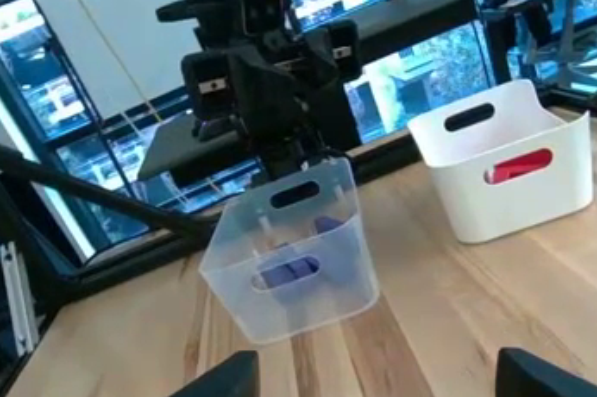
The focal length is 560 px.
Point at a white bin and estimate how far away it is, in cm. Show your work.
Location: (506, 154)
Opposite edges: (436, 185), (588, 129)
Size in pixels = √((588 - 436)² + (185 - 129)²) = 162 px
Physical size ≈ 12.8 cm
Depth = focal length × physical size / size in pixels = 560 × 12.8 / 162 = 44.2 cm
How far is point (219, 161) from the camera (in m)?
1.066
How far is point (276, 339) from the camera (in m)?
0.483
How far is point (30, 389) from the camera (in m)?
0.577
